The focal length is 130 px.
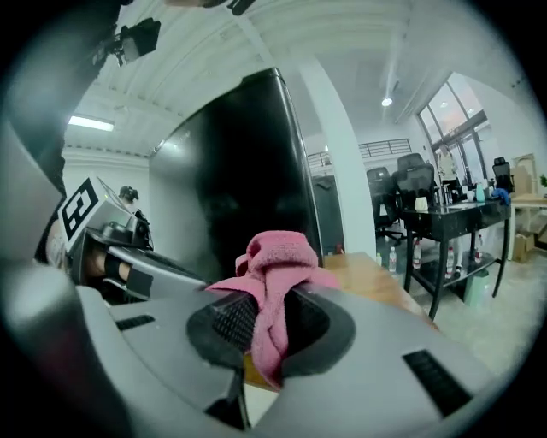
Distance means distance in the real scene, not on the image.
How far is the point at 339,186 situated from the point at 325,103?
28.74 inches

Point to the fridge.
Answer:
[239, 170]

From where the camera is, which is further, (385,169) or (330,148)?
(385,169)

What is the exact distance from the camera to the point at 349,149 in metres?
0.804

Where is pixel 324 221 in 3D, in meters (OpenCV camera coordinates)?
(0.567, 0.071, 1.335)

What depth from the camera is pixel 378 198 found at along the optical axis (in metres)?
1.507

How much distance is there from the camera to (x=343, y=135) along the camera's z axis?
80.8 centimetres

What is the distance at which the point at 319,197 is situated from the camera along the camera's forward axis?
1.350 meters

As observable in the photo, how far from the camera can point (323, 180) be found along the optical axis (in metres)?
1.312

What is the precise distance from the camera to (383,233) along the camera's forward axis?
5.690ft

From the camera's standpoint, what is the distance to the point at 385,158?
15.609 ft

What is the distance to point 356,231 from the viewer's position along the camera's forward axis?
84.3cm

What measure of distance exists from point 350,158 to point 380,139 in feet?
22.685

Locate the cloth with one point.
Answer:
(276, 265)

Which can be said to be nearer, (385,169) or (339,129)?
(339,129)

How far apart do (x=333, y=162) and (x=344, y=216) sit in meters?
0.405

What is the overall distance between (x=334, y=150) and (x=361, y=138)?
657.4 centimetres

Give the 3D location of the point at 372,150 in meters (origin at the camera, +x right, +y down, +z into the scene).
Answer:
(4.944, -3.219, 5.007)

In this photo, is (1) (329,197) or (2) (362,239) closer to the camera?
(2) (362,239)
